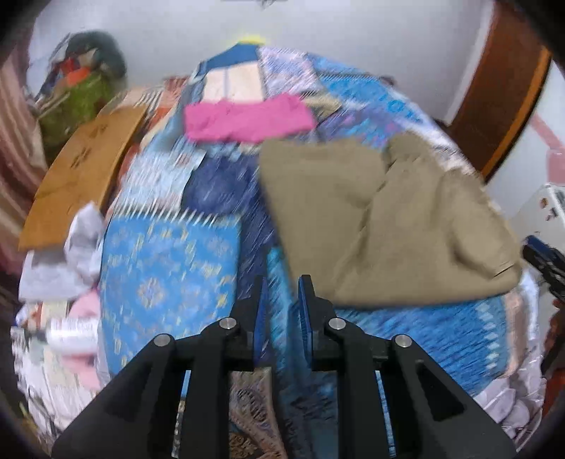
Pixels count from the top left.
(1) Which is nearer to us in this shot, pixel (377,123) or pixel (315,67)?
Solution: pixel (377,123)
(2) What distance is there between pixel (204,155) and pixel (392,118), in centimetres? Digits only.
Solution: 36.4
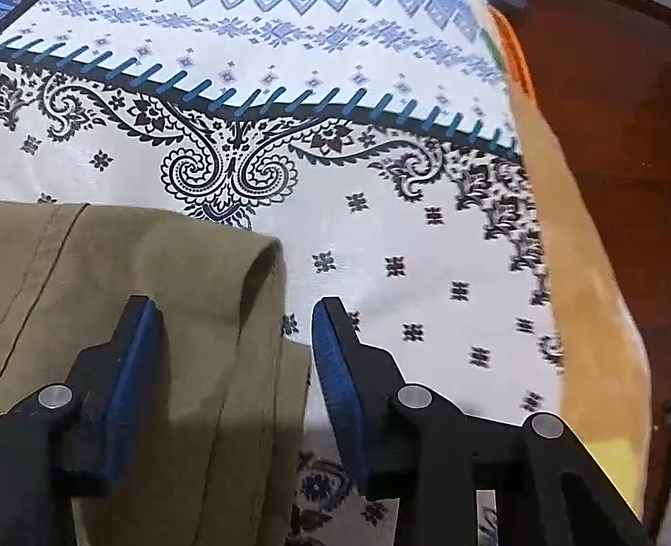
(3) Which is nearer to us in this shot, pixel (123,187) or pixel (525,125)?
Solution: pixel (123,187)
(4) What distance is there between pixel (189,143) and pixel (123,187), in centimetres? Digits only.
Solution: 2.8
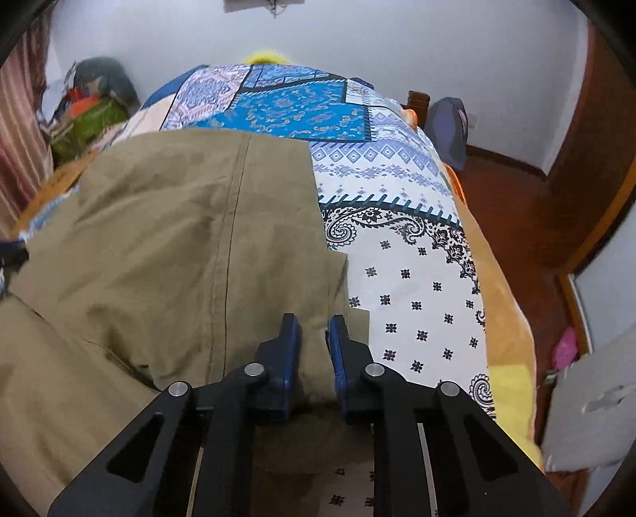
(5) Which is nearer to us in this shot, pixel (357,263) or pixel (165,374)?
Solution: pixel (165,374)
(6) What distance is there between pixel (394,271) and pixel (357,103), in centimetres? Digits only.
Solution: 29.5
